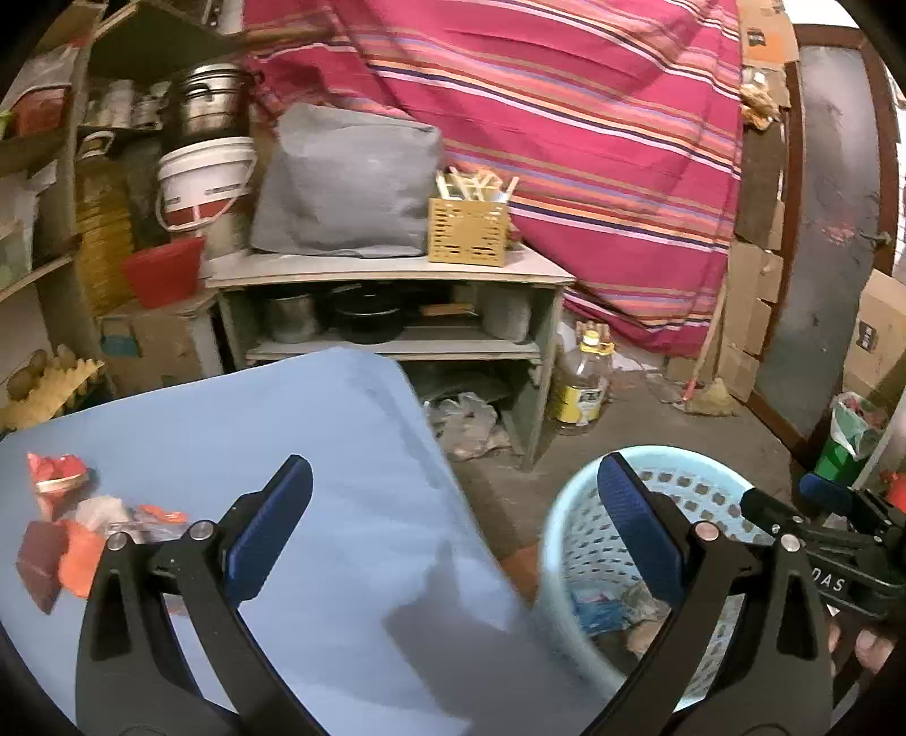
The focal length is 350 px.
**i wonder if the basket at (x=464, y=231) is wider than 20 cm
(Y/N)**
N

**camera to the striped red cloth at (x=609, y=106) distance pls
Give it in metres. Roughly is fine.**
Around 0.83 m

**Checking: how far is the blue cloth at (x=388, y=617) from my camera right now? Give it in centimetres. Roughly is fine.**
Around 17 cm

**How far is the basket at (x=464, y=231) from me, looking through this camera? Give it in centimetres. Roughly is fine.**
Around 66 cm

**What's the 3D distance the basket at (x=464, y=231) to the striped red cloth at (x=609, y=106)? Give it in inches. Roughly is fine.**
Around 30 in

